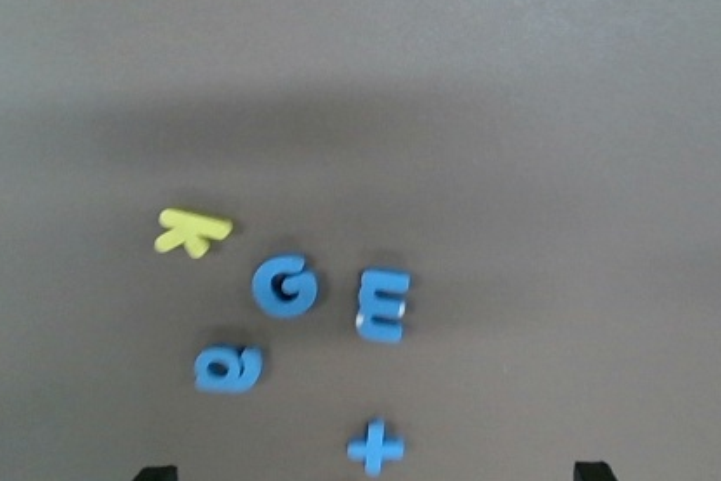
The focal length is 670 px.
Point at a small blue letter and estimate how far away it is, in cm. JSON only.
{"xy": [284, 283], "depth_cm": 33.5}
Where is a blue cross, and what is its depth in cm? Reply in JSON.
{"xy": [376, 448], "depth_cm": 35.9}
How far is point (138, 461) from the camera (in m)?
0.370
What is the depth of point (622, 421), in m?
0.361
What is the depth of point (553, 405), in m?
0.359
